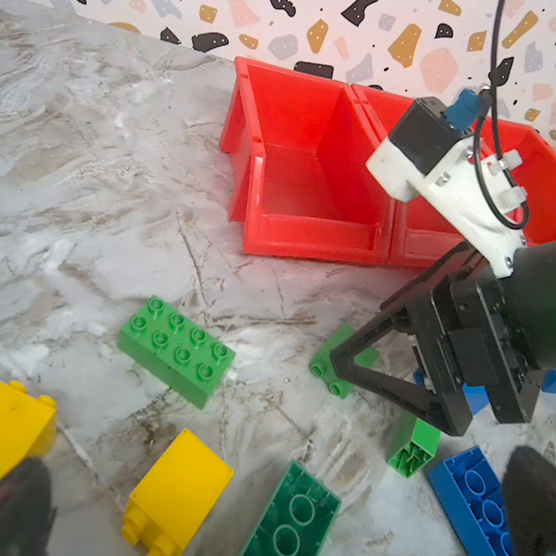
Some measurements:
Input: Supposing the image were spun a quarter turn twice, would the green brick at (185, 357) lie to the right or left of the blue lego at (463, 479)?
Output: right
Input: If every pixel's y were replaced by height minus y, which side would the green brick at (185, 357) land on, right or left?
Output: left
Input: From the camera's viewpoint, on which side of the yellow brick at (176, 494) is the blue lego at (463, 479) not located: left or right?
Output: left
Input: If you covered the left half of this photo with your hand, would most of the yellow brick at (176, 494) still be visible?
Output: no
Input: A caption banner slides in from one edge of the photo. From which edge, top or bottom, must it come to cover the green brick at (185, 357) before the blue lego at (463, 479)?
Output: top
